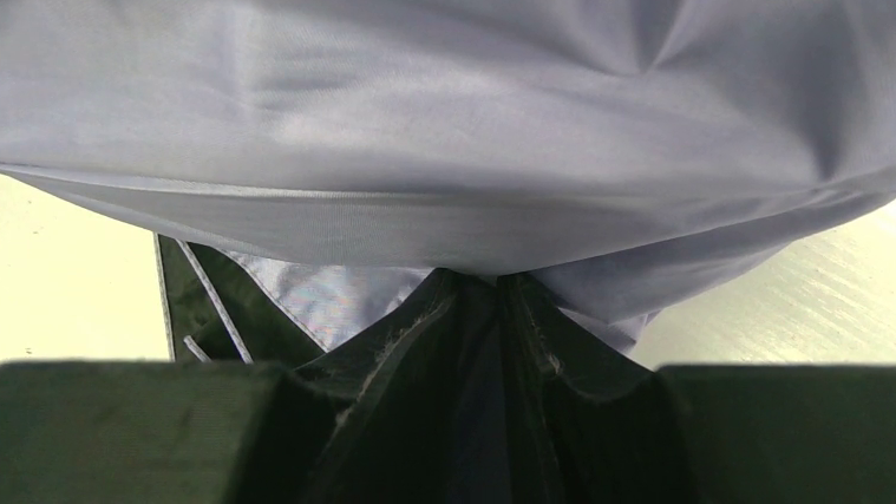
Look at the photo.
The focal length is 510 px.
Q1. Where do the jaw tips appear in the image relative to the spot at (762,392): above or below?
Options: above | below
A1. above

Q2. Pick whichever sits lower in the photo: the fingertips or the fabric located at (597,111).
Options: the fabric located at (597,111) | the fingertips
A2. the fingertips

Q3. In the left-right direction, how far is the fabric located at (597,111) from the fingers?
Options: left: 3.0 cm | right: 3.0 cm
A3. right: 3.0 cm

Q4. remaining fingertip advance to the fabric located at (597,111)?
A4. 2.2 cm

